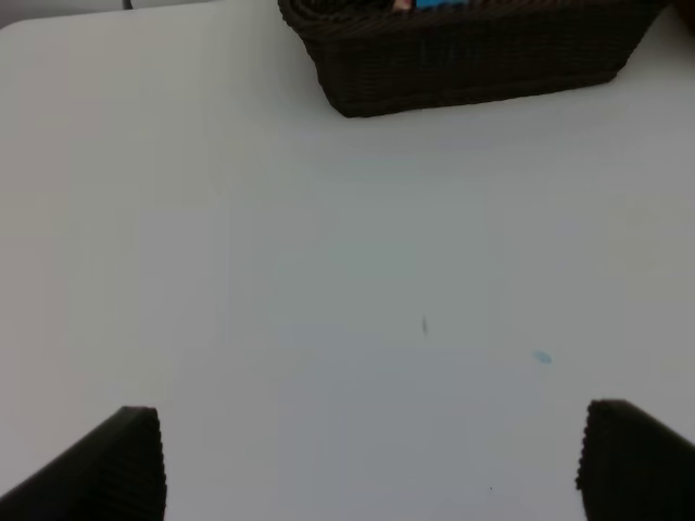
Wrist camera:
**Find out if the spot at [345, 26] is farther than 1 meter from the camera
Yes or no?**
no

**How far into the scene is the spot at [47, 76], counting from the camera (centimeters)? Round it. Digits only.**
55

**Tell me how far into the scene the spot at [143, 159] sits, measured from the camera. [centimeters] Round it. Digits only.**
49

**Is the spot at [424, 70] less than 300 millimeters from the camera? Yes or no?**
no

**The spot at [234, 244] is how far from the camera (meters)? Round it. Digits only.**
0.43

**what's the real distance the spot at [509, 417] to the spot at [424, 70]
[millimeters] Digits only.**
246

